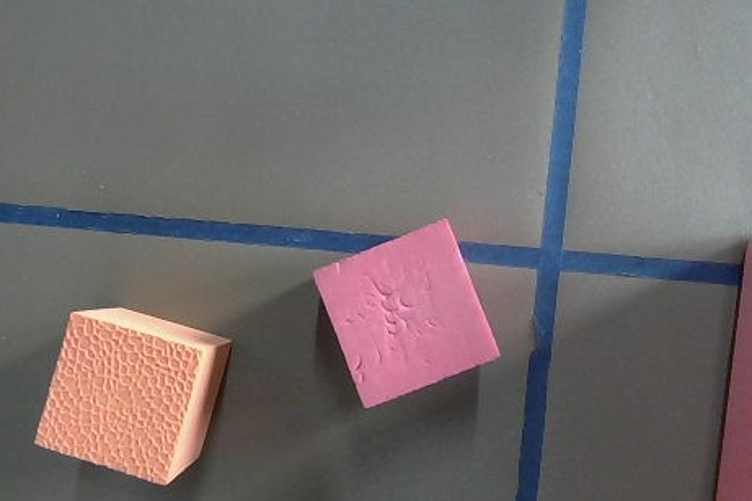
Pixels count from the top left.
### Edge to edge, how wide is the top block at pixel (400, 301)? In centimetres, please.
5.9

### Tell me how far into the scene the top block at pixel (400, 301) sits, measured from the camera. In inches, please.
12.2

